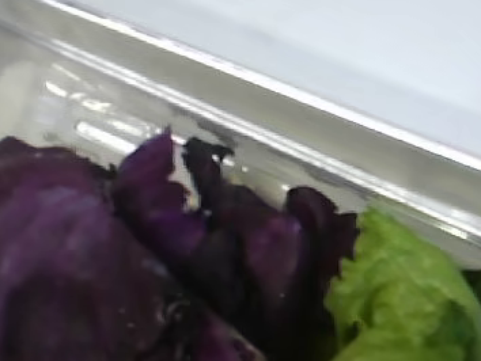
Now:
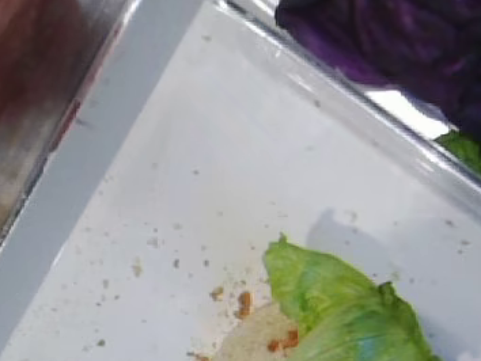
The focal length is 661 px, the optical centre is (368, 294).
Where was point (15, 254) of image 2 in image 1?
out of view
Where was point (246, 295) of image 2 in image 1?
out of view
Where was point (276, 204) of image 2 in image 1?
out of view
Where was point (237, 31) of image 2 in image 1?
out of view
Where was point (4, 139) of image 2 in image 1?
out of view
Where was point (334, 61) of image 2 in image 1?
out of view
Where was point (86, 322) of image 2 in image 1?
out of view
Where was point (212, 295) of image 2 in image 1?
out of view
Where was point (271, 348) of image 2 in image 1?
out of view
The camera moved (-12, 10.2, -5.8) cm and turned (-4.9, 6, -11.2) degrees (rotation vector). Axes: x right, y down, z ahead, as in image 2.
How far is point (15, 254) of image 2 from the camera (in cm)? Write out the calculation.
Same point in image 1: out of view, so can't triangulate
Depth ≈ 25.5 cm
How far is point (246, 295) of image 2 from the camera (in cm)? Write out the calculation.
Same point in image 1: out of view, so can't triangulate
Depth ≈ 26.1 cm
